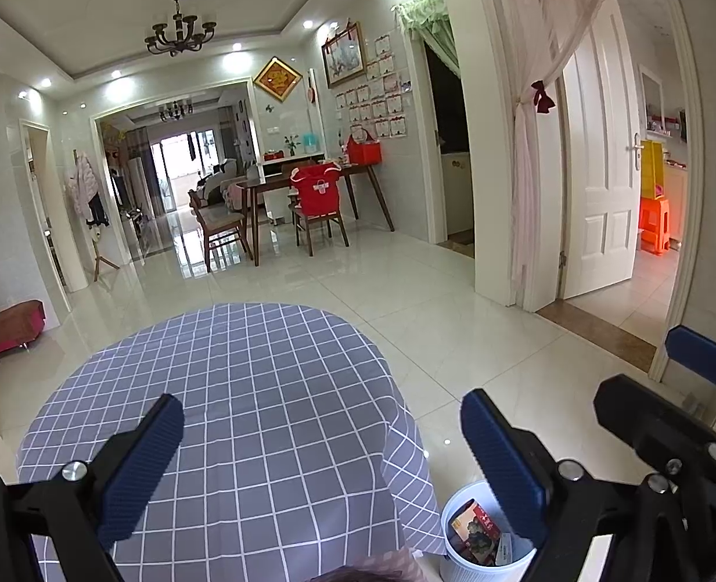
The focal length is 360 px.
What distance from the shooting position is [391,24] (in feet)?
8.108

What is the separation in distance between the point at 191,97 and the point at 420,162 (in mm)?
3762

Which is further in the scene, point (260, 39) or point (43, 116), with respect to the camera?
point (260, 39)

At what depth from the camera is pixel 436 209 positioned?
301.9cm

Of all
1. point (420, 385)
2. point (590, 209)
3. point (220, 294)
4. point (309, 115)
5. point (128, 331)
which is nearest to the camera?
point (420, 385)

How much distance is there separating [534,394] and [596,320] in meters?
0.784

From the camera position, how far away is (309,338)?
1.806 ft

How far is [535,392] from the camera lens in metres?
1.306

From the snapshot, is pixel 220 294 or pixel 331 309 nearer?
pixel 331 309

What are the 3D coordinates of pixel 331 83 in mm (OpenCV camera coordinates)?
(-255, -2462, 3716)

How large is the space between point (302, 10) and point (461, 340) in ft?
11.777

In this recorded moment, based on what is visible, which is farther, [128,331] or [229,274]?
[229,274]

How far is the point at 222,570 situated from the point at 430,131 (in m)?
3.060

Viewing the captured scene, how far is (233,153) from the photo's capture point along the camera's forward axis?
4.909m

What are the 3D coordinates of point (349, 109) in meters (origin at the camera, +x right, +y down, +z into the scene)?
(-0.058, -2.011, 3.600)

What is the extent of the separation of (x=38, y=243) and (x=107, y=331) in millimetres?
1254

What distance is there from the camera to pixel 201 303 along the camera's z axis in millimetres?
2516

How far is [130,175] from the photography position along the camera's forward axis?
4.321 m

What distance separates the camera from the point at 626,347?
4.662ft

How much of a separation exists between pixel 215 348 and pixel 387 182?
316.9cm

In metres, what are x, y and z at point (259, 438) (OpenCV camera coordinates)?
(-0.105, 0.162, 0.357)

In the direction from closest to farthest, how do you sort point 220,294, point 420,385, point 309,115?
1. point 420,385
2. point 220,294
3. point 309,115

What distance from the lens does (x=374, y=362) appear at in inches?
18.60
